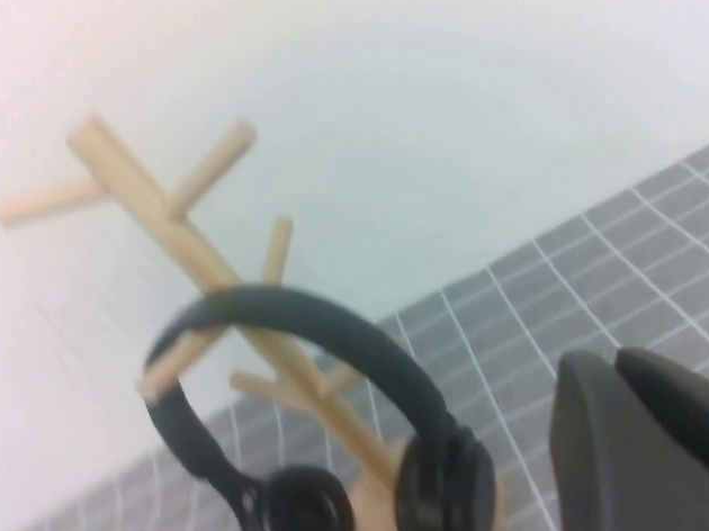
Q1. How far off is the surface at (467, 464) from whoever took this picture in millimeters?
A1. 345

Q2. How far off is the surface at (360, 392) from whoever took this picture in millimeters?
A2. 617

Q3. How far off is the surface at (638, 77) from whoever took this picture in millimeters?
A3. 610

Q4. How far off is the surface at (98, 484) from whoever took this picture in millimeters?
A4. 695

Q5. How far off is the surface at (472, 129) from whoever took this picture in millimeters?
A5. 613

